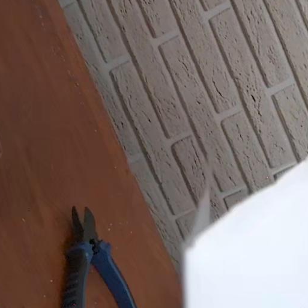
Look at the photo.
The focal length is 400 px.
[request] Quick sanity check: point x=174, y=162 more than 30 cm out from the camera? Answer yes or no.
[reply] Yes.
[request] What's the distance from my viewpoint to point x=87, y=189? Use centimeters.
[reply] Roughly 52.9 cm from the viewpoint.
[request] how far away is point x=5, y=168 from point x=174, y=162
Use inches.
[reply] I get 12.6 in.
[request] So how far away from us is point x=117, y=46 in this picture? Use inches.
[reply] About 27.2 in from the camera.
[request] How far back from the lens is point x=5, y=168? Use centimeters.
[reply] The camera is 42.1 cm from point x=5, y=168.
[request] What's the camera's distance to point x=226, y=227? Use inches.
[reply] It's roughly 2.5 in from the lens.
